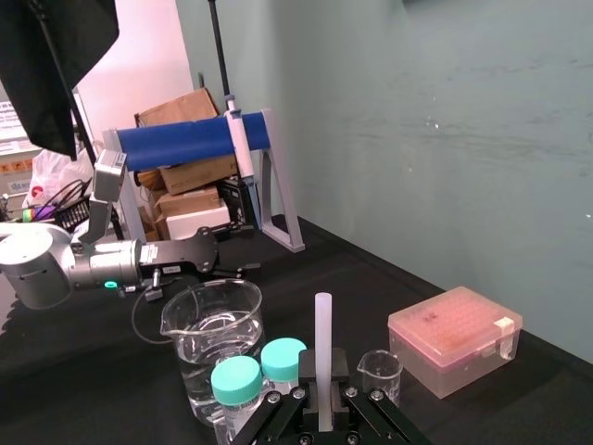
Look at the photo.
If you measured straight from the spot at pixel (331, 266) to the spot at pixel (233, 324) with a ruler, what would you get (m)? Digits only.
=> 0.358
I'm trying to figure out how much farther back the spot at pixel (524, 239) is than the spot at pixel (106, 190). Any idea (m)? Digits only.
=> 0.326
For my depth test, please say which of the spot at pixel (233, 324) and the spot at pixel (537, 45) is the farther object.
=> spot at pixel (537, 45)
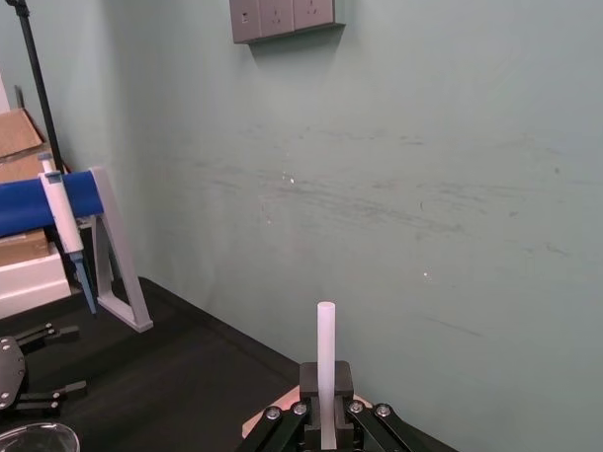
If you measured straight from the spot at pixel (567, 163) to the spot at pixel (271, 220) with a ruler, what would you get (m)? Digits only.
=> 0.600
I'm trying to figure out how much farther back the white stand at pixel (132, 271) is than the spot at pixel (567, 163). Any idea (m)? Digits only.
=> 0.126
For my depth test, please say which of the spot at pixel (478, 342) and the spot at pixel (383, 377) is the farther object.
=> spot at pixel (383, 377)
